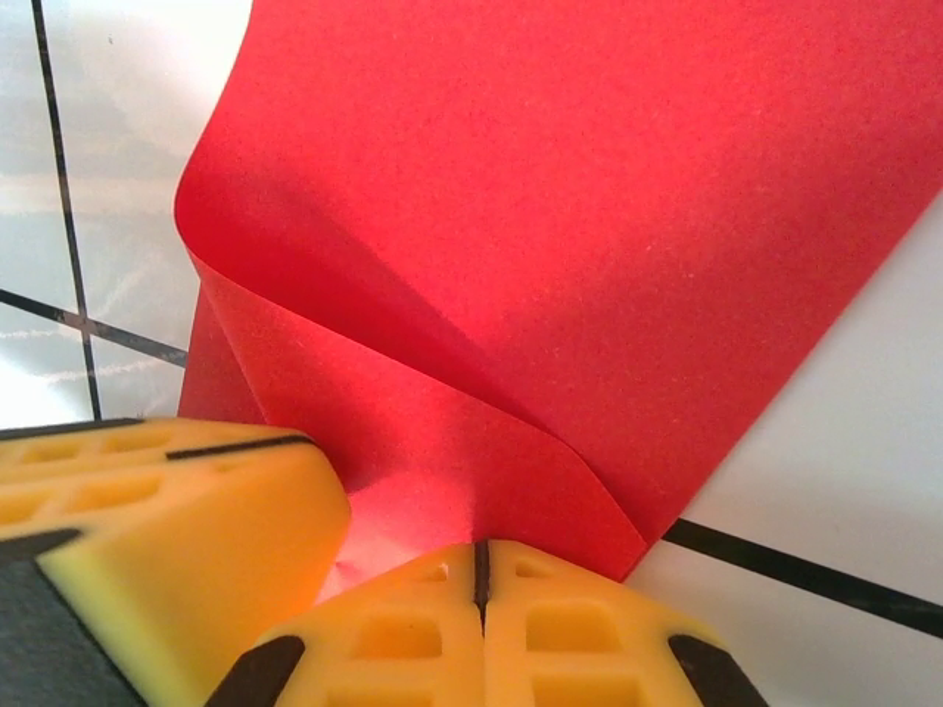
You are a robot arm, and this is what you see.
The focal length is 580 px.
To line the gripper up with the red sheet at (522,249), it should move 0.5 cm right and 5.1 cm up.
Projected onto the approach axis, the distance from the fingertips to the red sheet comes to 0.7 cm.
